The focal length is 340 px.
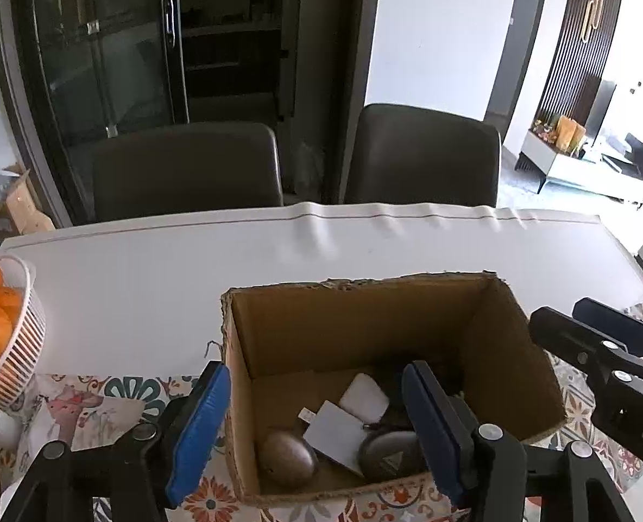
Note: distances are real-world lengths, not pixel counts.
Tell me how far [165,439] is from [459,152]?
809 mm

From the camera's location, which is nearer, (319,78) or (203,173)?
(203,173)

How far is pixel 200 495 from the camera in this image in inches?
9.66

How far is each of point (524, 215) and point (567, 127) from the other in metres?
2.124

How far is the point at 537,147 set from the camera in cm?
211.9

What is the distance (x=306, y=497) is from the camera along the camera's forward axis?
0.466ft

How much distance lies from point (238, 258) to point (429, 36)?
46.84 inches

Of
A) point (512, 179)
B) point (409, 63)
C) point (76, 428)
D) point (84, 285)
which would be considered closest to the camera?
point (76, 428)

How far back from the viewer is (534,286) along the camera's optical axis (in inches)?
18.73

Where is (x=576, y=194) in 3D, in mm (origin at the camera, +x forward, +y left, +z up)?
(2249, -2216, 620)

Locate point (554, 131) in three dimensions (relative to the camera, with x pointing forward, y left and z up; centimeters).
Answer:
(202.0, -183.3, 105.9)

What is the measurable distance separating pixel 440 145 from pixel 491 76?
87.9cm

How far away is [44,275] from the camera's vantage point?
1.353ft

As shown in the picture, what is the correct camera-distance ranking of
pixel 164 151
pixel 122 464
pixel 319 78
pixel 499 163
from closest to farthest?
1. pixel 122 464
2. pixel 164 151
3. pixel 499 163
4. pixel 319 78

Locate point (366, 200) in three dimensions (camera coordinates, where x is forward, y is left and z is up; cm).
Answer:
(75.2, -10.2, 13.9)

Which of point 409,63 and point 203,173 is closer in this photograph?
point 203,173

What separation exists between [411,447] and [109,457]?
0.823 feet

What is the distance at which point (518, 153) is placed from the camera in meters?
2.423

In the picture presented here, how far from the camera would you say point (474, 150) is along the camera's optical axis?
2.361 ft

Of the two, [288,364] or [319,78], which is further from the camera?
[319,78]

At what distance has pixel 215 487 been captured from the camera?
254 mm

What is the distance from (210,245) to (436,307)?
34.1 cm

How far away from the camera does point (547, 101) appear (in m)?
2.020
